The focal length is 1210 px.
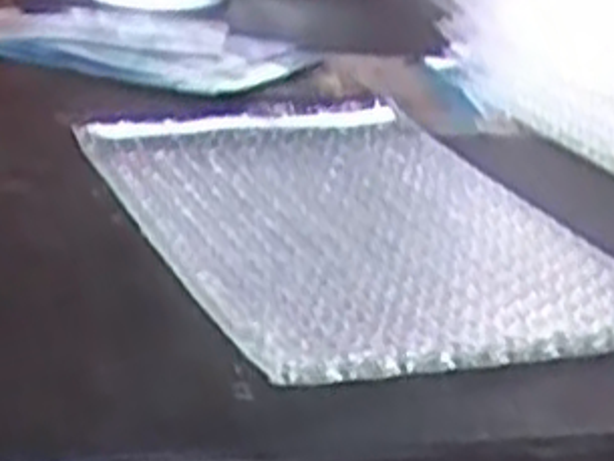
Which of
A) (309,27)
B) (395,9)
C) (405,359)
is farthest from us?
(395,9)

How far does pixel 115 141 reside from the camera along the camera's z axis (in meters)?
0.64

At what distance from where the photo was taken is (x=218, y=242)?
0.52 metres

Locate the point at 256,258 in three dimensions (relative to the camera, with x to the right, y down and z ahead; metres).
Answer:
(-0.021, 0.012, 0.513)

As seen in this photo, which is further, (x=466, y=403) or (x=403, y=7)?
(x=403, y=7)

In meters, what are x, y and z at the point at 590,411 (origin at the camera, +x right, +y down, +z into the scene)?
(0.097, 0.062, 0.409)

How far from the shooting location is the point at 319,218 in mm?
564

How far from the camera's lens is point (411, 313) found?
18.21 inches

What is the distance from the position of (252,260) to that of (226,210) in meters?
0.06

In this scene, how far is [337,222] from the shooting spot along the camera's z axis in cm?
56.2

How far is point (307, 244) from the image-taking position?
52.7cm

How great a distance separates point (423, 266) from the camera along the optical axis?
20.13 inches

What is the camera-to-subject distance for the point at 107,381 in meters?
0.43

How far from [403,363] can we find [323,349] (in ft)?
0.09

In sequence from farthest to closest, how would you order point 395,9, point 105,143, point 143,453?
point 395,9
point 105,143
point 143,453

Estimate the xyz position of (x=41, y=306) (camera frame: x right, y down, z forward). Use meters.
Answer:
(-0.105, 0.031, 0.491)

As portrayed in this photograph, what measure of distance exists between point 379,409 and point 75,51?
51.5 centimetres

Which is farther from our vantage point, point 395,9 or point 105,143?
point 395,9

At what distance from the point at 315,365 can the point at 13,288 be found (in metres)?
0.16

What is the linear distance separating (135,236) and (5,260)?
57 millimetres

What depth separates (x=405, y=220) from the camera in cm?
56.7

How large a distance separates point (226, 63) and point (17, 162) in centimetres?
26.3

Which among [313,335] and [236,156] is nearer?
[313,335]
